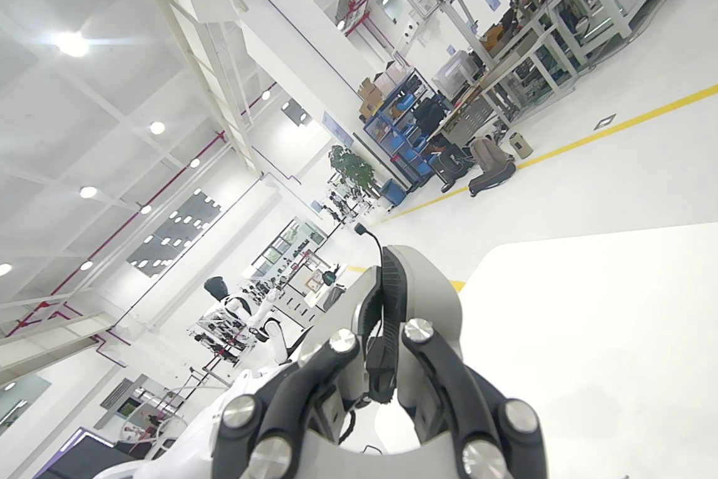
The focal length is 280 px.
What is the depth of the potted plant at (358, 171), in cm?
573.1
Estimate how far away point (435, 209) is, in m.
3.924
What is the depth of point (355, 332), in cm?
9.6
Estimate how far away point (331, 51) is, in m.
4.851
